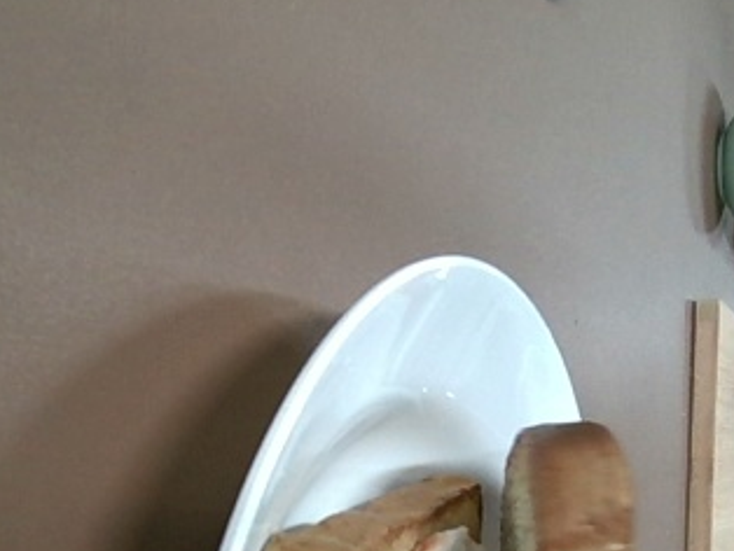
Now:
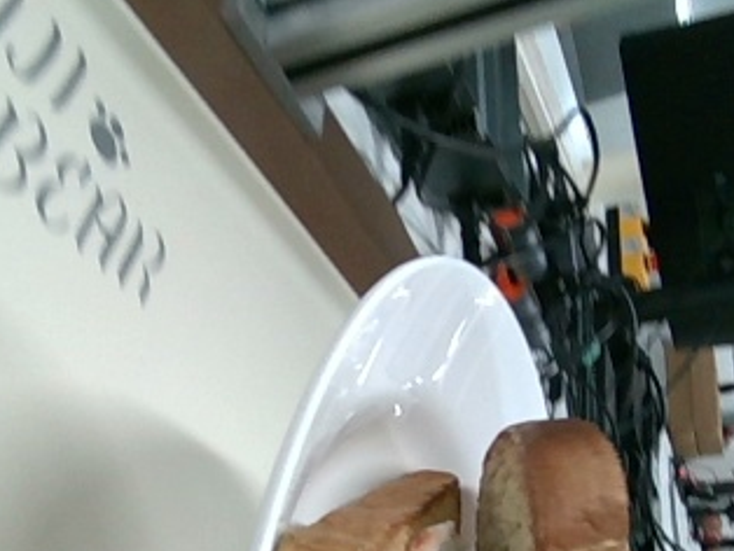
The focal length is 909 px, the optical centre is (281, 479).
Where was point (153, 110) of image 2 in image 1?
out of view
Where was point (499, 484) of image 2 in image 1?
moved
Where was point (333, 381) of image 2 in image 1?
moved
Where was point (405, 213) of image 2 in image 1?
out of view
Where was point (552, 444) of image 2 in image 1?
moved
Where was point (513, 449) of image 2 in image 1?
moved
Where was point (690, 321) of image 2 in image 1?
out of view
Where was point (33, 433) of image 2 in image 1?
out of view
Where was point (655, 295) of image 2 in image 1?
out of view
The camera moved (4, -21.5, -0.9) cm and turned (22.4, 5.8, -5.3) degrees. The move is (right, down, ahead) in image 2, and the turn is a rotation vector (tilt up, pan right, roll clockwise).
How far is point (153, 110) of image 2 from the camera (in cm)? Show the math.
In image 1: out of view, so can't triangulate
Depth ≈ 32.1 cm
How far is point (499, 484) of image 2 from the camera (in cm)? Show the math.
In image 1: it moved, so can't triangulate
Depth ≈ 20.5 cm
